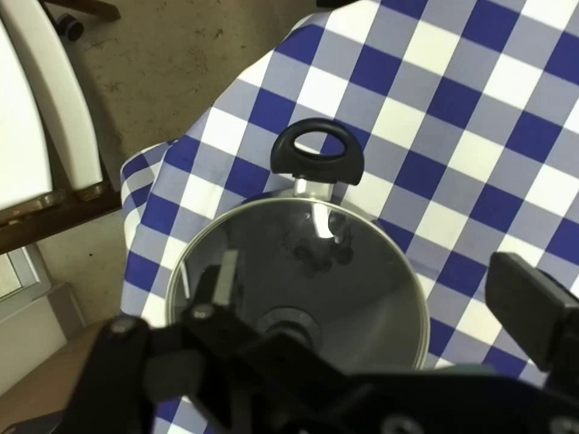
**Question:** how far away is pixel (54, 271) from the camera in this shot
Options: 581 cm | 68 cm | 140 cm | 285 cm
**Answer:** 140 cm

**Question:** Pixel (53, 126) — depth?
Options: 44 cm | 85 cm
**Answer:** 85 cm

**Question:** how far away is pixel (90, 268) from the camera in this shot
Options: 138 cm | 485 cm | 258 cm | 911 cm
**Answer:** 138 cm

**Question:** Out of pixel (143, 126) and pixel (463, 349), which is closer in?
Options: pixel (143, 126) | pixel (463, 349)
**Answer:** pixel (463, 349)

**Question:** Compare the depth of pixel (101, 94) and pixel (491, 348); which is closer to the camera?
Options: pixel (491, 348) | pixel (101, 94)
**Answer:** pixel (491, 348)

